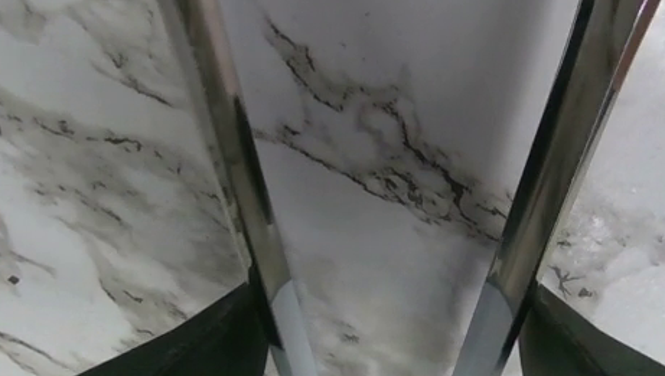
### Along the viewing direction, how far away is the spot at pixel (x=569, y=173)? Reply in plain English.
I'd estimate 12.6 cm.

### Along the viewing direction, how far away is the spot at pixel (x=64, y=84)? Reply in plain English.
I'd estimate 12.9 cm.

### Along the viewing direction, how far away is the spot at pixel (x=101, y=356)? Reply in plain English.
I'd estimate 17.1 cm.

